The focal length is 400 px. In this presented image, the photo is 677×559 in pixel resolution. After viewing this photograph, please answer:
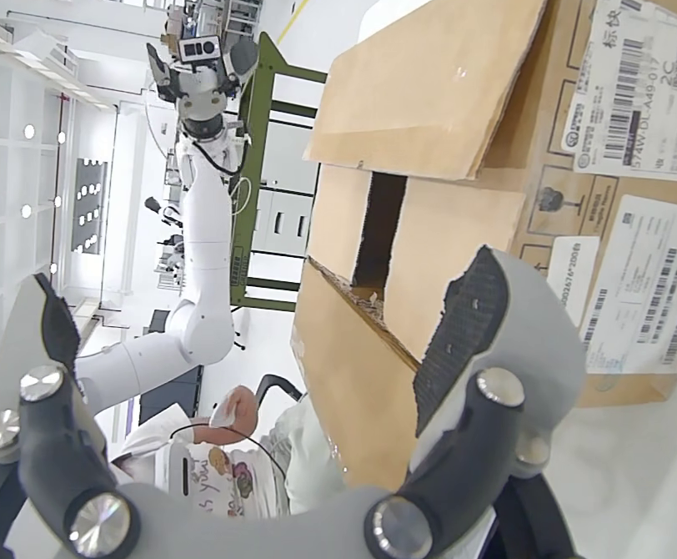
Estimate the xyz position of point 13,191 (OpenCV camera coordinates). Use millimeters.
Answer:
(-5006, -1334, 5255)

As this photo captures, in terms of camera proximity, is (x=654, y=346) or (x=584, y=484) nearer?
(x=654, y=346)

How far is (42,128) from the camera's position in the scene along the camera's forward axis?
5.772m

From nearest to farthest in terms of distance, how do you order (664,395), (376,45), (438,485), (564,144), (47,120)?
(438,485) → (564,144) → (664,395) → (376,45) → (47,120)

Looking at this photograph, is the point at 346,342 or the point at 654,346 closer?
the point at 654,346

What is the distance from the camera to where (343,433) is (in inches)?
13.30

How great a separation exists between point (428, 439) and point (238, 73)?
54.4 centimetres

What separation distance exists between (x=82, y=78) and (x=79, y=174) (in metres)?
1.657

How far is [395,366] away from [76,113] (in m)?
8.002

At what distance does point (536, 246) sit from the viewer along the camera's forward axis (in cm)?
21.4

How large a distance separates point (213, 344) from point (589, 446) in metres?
0.527

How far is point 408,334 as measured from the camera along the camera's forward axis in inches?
11.06

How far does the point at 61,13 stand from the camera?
4.686 meters

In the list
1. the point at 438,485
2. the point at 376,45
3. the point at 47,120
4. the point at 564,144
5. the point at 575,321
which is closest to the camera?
the point at 438,485

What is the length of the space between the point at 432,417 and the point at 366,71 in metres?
0.338

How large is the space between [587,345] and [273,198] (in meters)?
1.912

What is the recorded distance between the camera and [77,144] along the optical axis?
6.132 meters

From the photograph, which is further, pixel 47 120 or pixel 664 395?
pixel 47 120

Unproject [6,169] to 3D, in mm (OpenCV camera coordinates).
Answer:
(-4940, -1614, 5020)

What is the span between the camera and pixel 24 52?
15.061 ft

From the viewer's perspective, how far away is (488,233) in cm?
22.0

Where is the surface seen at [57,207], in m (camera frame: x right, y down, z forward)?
(-4.991, -1.255, 6.254)

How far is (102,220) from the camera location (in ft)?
21.021
